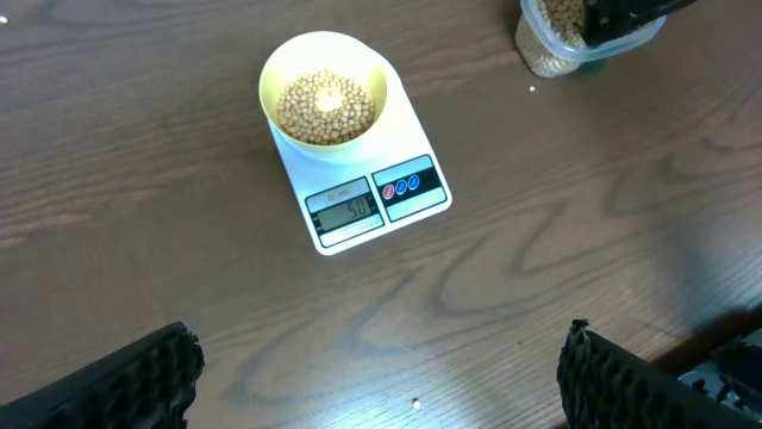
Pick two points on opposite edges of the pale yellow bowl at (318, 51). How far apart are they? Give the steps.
Actual span ≈ 12.2 cm
Edges: (299, 149), (344, 34)
Span in the image = √((344 - 299)² + (149 - 34)²) = 123 px
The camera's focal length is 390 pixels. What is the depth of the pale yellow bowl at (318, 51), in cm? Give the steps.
Depth = focal length · actual span / span in the image = 390 · 12.2 / 123 = 38.7 cm
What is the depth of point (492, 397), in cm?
37.8
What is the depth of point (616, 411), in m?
0.077
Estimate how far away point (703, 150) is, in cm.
47.8
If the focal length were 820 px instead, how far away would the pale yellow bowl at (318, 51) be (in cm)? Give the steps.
Depth = focal length · actual span / span in the image = 820 · 12.2 / 123 = 81.3 cm
